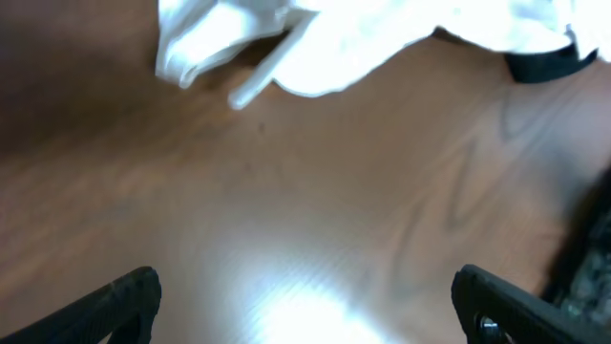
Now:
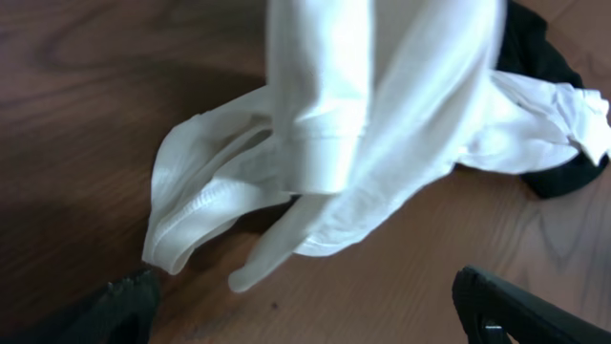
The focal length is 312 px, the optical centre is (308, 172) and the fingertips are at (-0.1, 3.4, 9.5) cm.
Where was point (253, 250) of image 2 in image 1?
[248, 77]
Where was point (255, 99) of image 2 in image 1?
out of view
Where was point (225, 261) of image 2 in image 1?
[225, 85]
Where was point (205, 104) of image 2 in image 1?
out of view
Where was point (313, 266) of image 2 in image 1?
[297, 103]
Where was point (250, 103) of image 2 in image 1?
out of view
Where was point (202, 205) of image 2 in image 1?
[208, 27]
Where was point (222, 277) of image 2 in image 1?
[222, 98]
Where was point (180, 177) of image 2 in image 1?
[185, 5]
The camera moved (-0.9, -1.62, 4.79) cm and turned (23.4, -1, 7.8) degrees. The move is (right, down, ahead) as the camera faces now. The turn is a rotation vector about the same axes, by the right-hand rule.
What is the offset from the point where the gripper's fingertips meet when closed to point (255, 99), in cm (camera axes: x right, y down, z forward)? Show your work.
Match in image 1: out of view, so can't triangulate
Estimated depth ~ 25.2 cm
Right of the camera = (x - centre x) * depth / focal length = (255 - 308) * 25.2 / 312 = -4.3 cm
Down from the camera = (y - centre y) * depth / focal length = (99 - 172) * 25.2 / 312 = -5.9 cm
From the fingertips = (right, down, depth) - fingertips = (-4.3, -5.9, 25.2) - (-0.1, 3.4, 9.5) = (-4.2, -9.3, 15.7) cm
If I closed now, would that point be between the fingertips? no
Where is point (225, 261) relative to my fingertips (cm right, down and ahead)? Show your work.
Match in image 1: (225, 85)
Lens distortion: small
Corrected for the turn = (225, 85) rotated by (-23.4, 1, -7.8) degrees = (230, 226)
Shift in y = 226 - 261 = -35 px
Pixels from centre = 226 - 172 = 54 px
Depth = (focal length * move down - pixels from centre * move ahead) / shift = (312 * (-1.62) - 54 * 4.79) / (-35) = (-505.44 - 258.66) / (-35) = -764.1 / (-35) = 21.8 cm
Right of the camera = (x - centre x) * depth / focal length = (225 - 308) * 21.8 / 312 = -5.8 cm
Down from the camera = (y - centre y) * depth / focal length = (261 - 172) * 21.8 / 312 = 6.2 cm
From the fingertips = (right, down, depth) - fingertips = (-5.8, 6.2, 21.8) - (-0.1, 3.4, 9.5) = (-5.7, 2.8, 12.3) cm
If I closed now, would that point be between the fingertips? no
